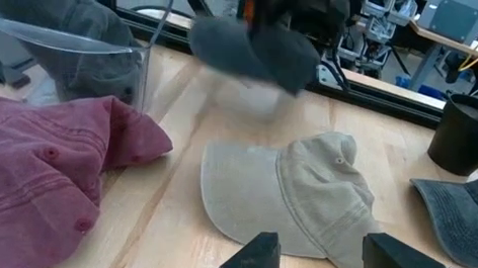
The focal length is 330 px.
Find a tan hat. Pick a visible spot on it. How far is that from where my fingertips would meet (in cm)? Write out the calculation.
Where the fingertips would meet: pixel (321, 239), depth ≈ 10.9 cm
Tan hat: pixel (298, 197), depth ≈ 31.5 cm
Ahead = object depth - fingertip depth = 31.5 - 10.9 = 20.6 cm
Right of the fingertips ≈ -0.2 cm
Down from the fingertips ≈ -0.5 cm
Distance = √(ahead² + right² + down²) = √(20.6² + (-0.2)² + (-0.5)²) = 20.6 cm
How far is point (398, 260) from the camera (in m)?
0.081
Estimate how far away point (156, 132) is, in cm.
32.8
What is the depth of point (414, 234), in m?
0.394
